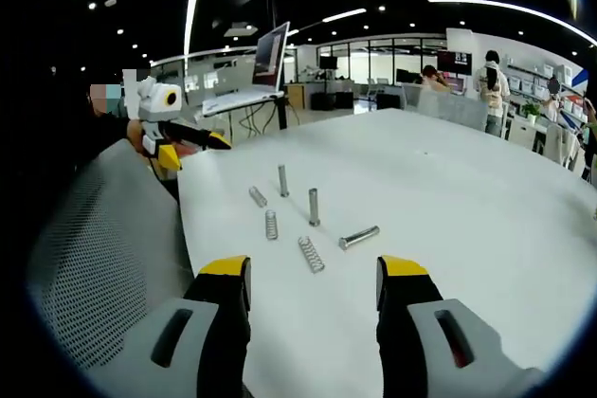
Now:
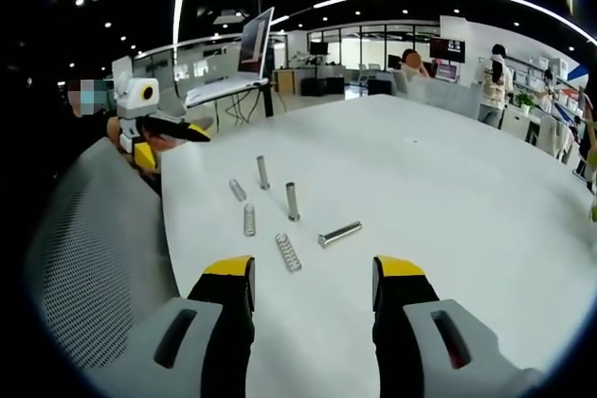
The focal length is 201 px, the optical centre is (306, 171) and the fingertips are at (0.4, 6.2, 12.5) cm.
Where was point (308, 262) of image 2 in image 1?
[329, 263]
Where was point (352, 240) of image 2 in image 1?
[370, 243]
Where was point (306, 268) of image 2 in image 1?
[328, 269]
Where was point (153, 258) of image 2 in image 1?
[171, 260]
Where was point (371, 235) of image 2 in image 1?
[388, 238]
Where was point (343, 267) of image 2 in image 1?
[363, 268]
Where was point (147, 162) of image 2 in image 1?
[172, 163]
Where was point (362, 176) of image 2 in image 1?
[377, 185]
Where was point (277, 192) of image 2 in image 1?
[296, 200]
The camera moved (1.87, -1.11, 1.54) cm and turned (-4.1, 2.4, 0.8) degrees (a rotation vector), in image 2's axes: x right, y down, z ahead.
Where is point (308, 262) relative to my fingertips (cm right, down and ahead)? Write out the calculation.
Same point in image 1: (329, 263)
Lens distortion: small
With the camera's turn undone = (329, 263) rotated by (4.1, -2.4, -0.8) degrees = (321, 246)
Shift in y = 246 - 262 = -16 px
Pixels from centre = 246 - 171 = 75 px
Depth = (focal length * move down - pixels from centre * move ahead) / shift = (201 * (-1.11) - 75 * 1.54) / (-16) = (-223.11 - 115.5) / (-16) = -338.61 / (-16) = 21.2 cm
Right of the camera ≈ 0.2 cm
Down from the camera ≈ 10.3 cm
Offset = (right, down, depth) - fingertips = (0.2, 10.3, 21.2) - (0.4, 6.2, 12.5) = (-0.2, 4.1, 8.7) cm
Between the fingers? no
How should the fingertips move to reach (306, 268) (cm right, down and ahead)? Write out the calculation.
Same point in image 1: (328, 269)
Lens distortion: small
With the camera's turn undone = (328, 269) rotated by (4.1, -2.4, -0.8) degrees = (320, 251)
Shift in y = 251 - 268 = -17 px
Pixels from centre = 251 - 171 = 80 px
Depth = (focal length * move down - pixels from centre * move ahead) / shift = (201 * (-1.11) - 80 * 1.54) / (-17) = (-223.11 - 123.2) / (-17) = -346.31 / (-17) = 20.4 cm
Right of the camera ≈ 0.0 cm
Down from the camera ≈ 10.7 cm
Offset = (right, down, depth) - fingertips = (0.0, 10.7, 20.4) - (0.4, 6.2, 12.5) = (-0.4, 4.5, 7.9) cm
Between the fingers? no
